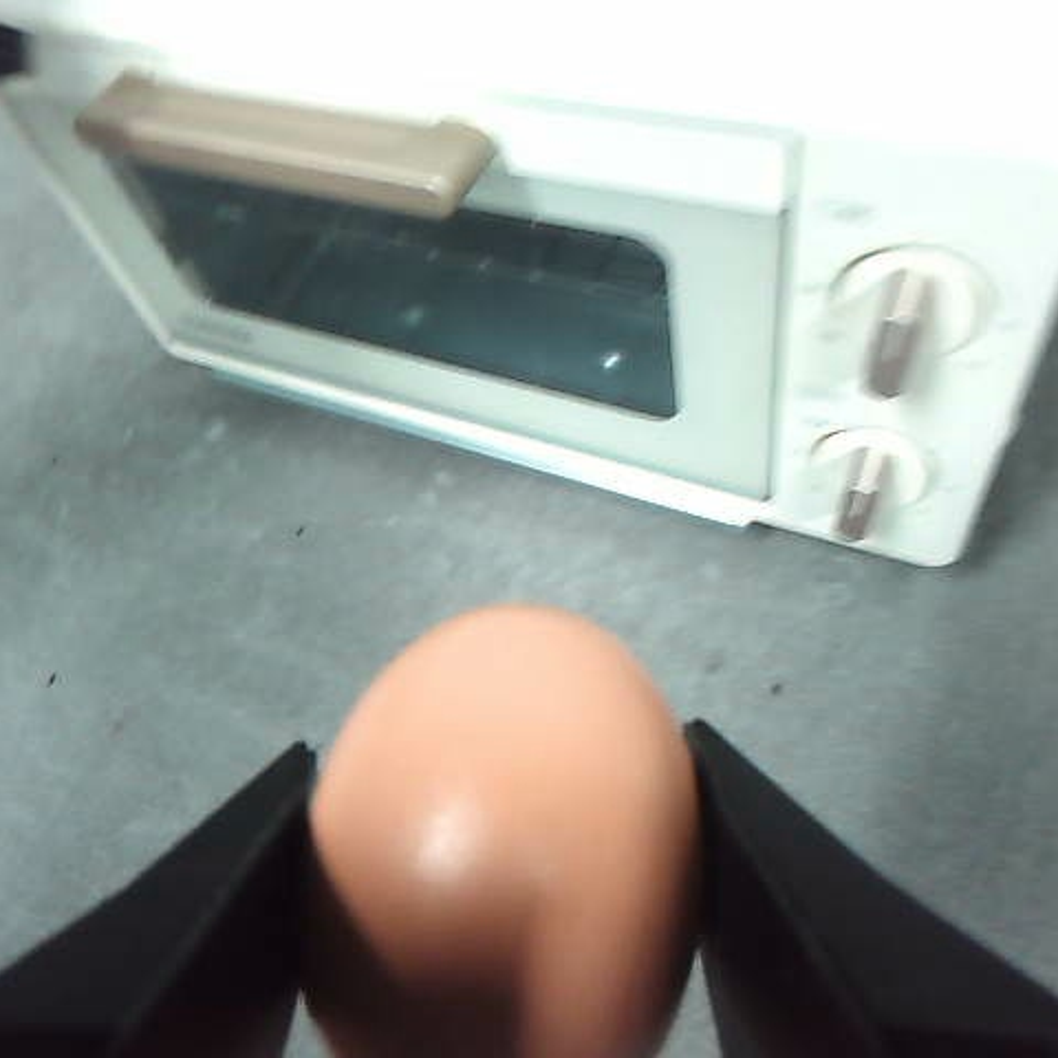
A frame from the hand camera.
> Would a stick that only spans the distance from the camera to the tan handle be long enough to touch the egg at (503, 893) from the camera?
Yes.
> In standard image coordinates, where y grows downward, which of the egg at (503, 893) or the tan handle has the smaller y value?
The tan handle.
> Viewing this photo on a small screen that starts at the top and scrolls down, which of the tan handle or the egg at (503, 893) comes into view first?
The tan handle.
